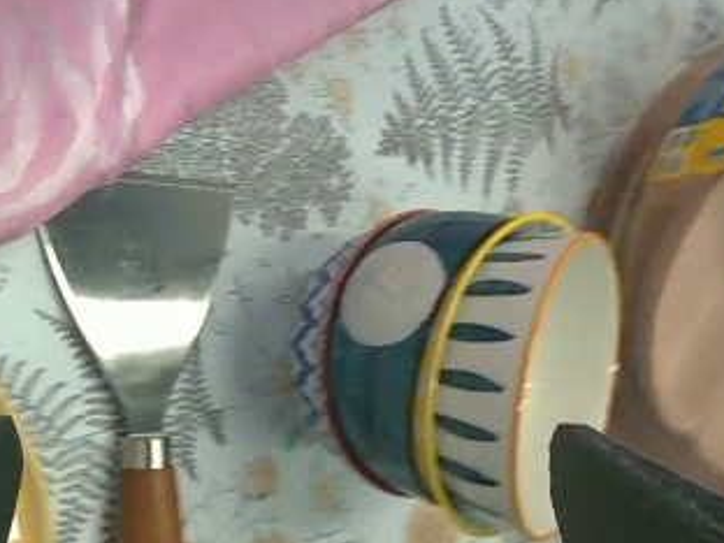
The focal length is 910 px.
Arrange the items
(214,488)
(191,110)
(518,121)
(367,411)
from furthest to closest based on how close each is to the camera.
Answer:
1. (518,121)
2. (214,488)
3. (191,110)
4. (367,411)

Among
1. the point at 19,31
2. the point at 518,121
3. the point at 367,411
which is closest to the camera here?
the point at 19,31

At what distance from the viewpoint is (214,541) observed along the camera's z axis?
366 mm

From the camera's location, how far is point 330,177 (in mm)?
412

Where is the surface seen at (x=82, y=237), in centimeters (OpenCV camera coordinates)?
(-10.1, -1.2, 32.5)

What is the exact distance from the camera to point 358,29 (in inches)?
16.78

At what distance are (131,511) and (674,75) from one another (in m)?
0.468

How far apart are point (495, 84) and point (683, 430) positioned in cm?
21.2

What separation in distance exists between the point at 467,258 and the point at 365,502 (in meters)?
0.161

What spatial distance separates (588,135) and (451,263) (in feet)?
0.883

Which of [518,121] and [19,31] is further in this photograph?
[518,121]

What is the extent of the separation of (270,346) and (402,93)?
14.3 cm

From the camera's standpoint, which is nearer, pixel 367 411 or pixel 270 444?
pixel 367 411

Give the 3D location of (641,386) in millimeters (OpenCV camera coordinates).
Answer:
(155, 65, 518)

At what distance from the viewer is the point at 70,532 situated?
0.322 meters

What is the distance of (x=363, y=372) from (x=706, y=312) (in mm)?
232

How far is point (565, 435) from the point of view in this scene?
14.4 centimetres

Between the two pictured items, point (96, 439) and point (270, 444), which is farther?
point (270, 444)

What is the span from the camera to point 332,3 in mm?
391

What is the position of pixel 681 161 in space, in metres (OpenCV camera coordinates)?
(0.171, -0.059, 0.509)

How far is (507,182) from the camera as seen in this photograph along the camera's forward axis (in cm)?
49.9

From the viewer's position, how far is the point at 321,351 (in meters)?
0.334

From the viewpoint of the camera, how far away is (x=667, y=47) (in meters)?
0.617
